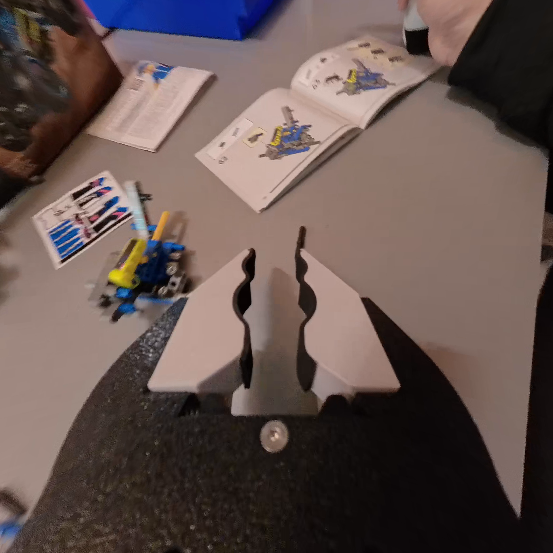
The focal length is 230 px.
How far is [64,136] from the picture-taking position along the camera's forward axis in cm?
26.3

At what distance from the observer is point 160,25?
33.8cm

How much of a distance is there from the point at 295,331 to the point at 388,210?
0.407ft

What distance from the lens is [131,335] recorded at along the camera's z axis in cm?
17.4

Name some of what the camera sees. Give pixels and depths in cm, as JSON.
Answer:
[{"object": "small black pin", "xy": [300, 234], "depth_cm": 18.8}, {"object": "grey table", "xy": [403, 239], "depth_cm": 17.9}, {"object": "motion-blurred lego model", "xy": [143, 269], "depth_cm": 15.7}]

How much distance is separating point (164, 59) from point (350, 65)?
10.02 inches

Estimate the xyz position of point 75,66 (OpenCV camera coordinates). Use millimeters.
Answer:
(-220, -230, 254)

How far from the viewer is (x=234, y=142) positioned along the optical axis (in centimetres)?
23.4

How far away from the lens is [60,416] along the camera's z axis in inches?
6.19

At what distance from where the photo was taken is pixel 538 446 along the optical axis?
0.12 m

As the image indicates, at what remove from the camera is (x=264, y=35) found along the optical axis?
0.31 metres

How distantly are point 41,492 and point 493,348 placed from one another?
11.46 inches

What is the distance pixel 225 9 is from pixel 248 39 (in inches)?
1.51

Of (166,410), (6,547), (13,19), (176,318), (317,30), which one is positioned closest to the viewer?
(166,410)

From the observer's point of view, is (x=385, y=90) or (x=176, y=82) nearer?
(x=385, y=90)

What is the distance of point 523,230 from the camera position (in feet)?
0.56

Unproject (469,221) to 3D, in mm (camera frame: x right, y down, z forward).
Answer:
(149, -43, 178)

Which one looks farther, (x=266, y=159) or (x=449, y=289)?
(x=266, y=159)
